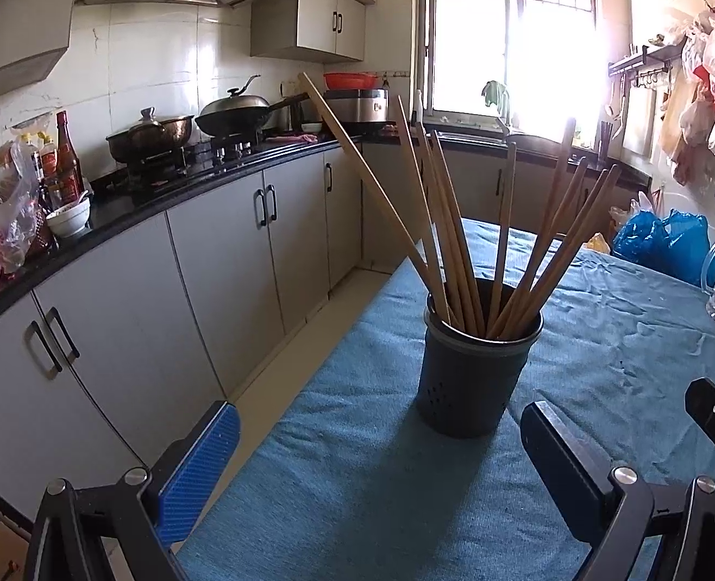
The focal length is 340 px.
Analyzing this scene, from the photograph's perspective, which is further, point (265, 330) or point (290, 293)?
point (290, 293)

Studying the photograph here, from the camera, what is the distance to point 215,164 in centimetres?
93.6

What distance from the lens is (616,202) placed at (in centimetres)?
114.4

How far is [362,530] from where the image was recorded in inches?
6.77

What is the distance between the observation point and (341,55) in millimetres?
1601

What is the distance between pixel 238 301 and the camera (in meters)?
1.067

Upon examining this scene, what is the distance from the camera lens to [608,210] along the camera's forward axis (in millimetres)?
1167

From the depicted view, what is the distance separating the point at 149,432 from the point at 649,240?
1.482 meters

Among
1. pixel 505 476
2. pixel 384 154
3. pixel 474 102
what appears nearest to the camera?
pixel 505 476

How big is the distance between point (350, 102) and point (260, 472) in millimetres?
1645

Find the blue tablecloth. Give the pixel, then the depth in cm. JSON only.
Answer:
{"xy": [362, 514], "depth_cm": 18.2}

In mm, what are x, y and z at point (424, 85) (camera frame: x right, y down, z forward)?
(406, -1345, 1848)

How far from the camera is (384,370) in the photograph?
29.6cm

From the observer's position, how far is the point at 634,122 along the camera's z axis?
3.621 feet

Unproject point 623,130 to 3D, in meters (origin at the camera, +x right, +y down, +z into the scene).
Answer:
(1.428, -0.912, 1.237)

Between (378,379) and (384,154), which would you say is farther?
(384,154)

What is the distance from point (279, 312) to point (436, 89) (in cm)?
170.5

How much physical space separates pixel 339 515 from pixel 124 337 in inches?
29.02

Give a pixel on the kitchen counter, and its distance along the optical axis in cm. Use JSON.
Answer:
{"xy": [139, 203], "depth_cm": 66.7}

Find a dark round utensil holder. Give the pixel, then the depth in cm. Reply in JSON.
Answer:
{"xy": [473, 373], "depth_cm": 19.6}
